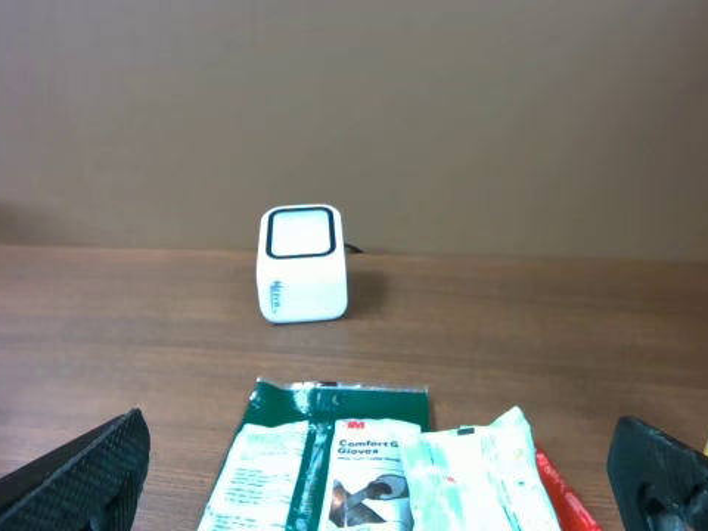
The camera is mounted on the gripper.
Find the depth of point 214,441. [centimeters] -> 35.1cm
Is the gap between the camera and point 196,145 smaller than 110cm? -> yes
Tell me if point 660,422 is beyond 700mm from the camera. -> no
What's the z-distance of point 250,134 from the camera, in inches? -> 23.9in
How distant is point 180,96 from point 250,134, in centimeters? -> 9.6cm
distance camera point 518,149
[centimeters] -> 56.0cm
